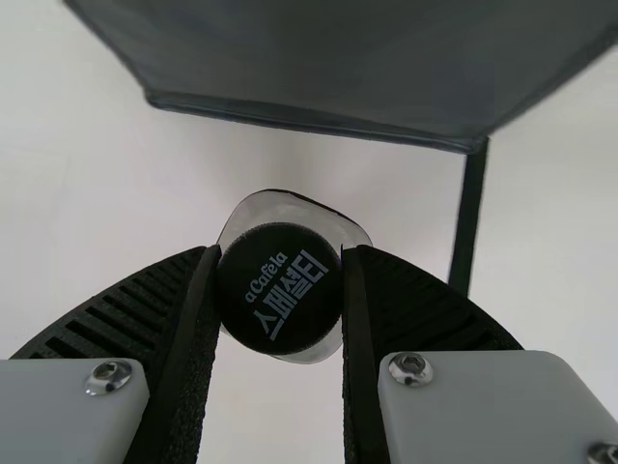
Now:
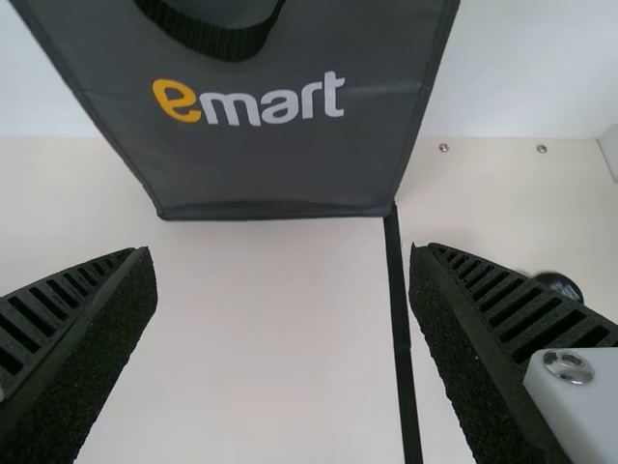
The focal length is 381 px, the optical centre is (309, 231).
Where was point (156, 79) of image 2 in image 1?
out of view
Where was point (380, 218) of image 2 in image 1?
[463, 156]
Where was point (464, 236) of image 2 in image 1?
[577, 203]
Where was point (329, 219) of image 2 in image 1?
[389, 145]
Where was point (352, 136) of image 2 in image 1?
[482, 38]
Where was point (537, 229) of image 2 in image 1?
out of view
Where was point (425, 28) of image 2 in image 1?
out of view
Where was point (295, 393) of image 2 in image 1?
[303, 375]
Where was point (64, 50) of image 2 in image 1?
out of view
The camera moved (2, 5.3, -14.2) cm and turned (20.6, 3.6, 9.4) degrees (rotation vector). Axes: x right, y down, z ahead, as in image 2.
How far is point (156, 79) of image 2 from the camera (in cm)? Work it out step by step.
Match in image 1: out of view, so can't triangulate
Depth by eye ≈ 27.9 cm
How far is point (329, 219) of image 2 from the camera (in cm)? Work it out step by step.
Match in image 1: (389, 145)
Lens distortion: small
With the camera's turn undone = (389, 145) rotated by (-20.6, -3.6, -9.4) degrees = (359, 274)
Parallax in y = 274 - 219 = 55 px
Pixels from centre = 274 - 231 = 43 px
Depth = (focal length × move down - pixels from centre × move ahead) / parallax = (381 × 5.3 - 43 × (-14.2)) / 55 = (2019.3 - (-610.6)) / 55 = 2629.9 / 55 = 47.8 cm
